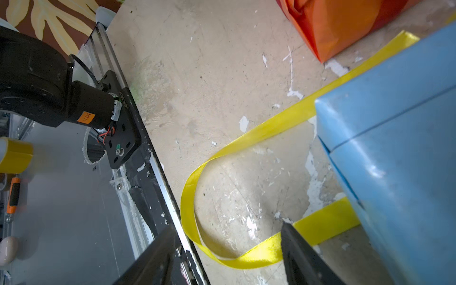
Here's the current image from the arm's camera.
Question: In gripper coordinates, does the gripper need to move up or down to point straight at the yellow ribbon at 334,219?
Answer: Down.

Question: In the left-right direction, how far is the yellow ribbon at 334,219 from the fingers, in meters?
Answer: Right by 0.086 meters.

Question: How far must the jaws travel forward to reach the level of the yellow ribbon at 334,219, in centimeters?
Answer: About 2.7 centimeters.

